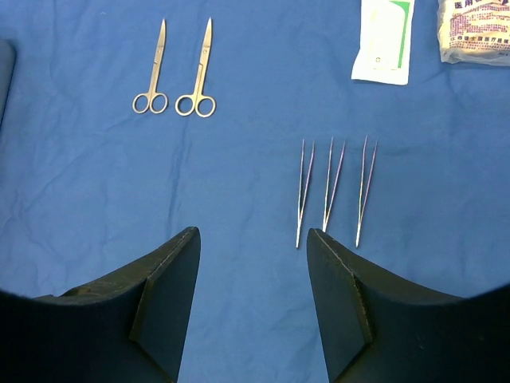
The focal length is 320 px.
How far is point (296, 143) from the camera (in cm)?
35.8
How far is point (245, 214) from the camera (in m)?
0.358
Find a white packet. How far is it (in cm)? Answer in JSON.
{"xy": [383, 56], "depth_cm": 34.9}
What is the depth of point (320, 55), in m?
0.369
